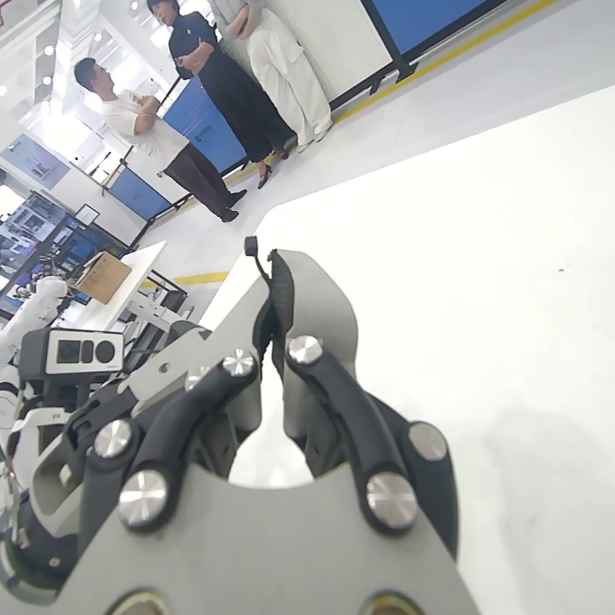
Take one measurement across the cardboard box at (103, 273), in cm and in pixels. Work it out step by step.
Physical size ≈ 22.4 cm
Endpoints: (88, 295), (115, 257)
Apparent size = √((115 - 88)² + (295 - 257)²) = 47 px
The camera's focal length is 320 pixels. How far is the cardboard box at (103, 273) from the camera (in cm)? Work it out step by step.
Depth = focal length × physical size / apparent size = 320 × 22.4 / 47 = 152.5 cm
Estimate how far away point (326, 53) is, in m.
2.29
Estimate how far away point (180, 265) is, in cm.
319.8
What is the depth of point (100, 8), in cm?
400.0
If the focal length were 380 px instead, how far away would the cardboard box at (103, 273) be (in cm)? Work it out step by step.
Depth = focal length × physical size / apparent size = 380 × 22.4 / 47 = 181.1 cm
